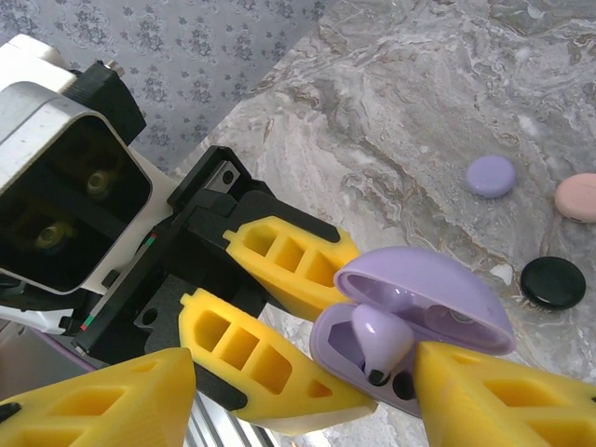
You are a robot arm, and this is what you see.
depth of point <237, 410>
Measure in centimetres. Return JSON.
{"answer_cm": 10.3}

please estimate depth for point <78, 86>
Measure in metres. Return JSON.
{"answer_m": 0.099}

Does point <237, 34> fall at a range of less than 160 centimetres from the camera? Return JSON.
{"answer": true}

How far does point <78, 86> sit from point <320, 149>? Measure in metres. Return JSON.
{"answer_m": 0.449}

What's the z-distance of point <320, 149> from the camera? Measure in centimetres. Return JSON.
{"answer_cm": 53.4}

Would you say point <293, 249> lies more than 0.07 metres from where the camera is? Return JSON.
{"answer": true}

